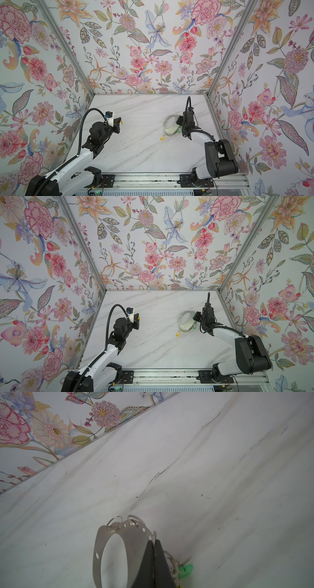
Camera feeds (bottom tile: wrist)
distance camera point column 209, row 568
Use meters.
Depth: 0.148 meters.
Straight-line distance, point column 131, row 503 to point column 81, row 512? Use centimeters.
roughly 14.5 centimeters
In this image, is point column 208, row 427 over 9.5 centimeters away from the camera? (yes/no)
yes
